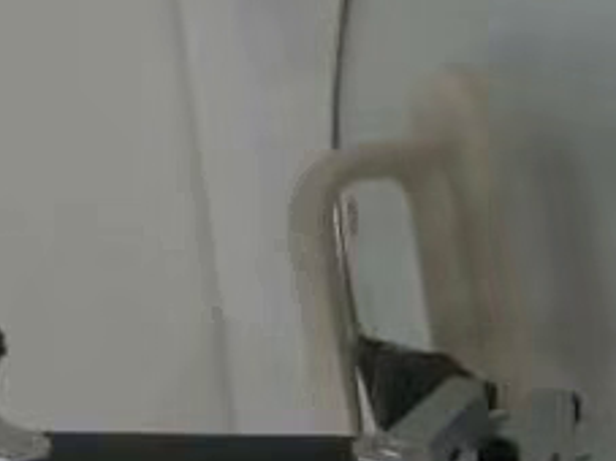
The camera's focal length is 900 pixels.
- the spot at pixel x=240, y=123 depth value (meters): 0.507
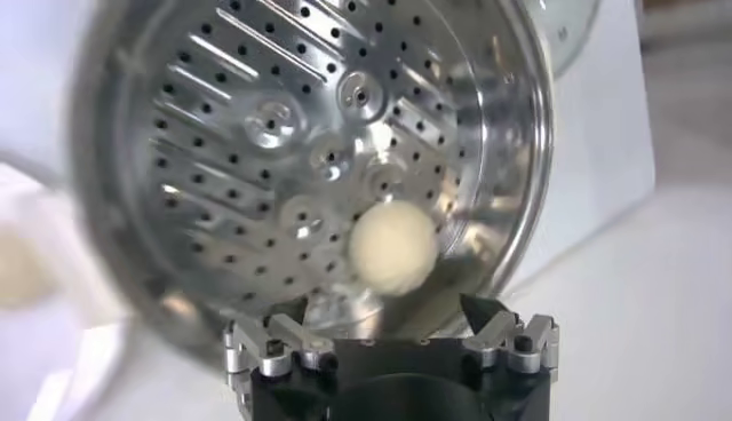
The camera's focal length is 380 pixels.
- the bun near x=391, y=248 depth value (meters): 0.295
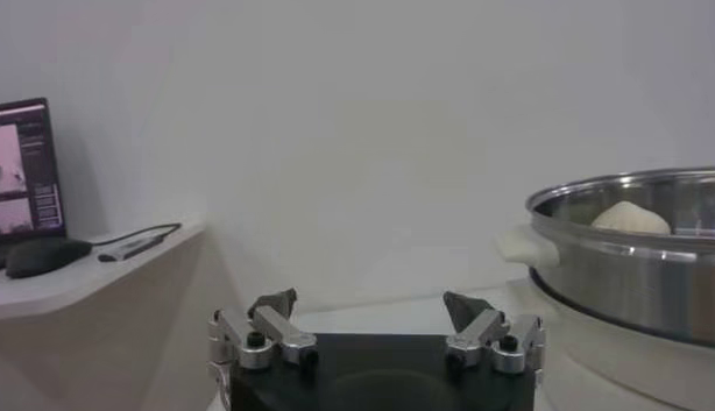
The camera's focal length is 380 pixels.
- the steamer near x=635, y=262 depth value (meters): 0.269
